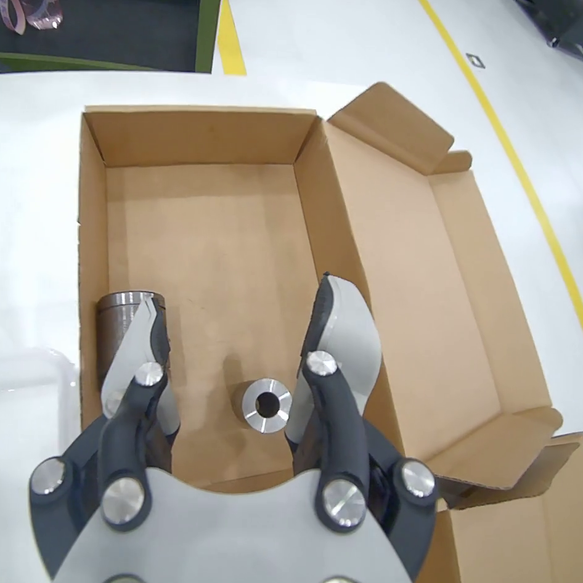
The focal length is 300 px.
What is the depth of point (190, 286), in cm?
27.5
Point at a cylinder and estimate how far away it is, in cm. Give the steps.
Location: (264, 402)
Edges: (255, 429), (267, 378)
Size in the image = √((267 − 255)² + (429 − 378)²) = 52 px
Actual size ≈ 3.6 cm
Distance = focal length × actual size / size in the image = 300 × 3.6 / 52 = 20.8 cm
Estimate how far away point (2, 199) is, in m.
0.27
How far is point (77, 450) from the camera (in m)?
0.08
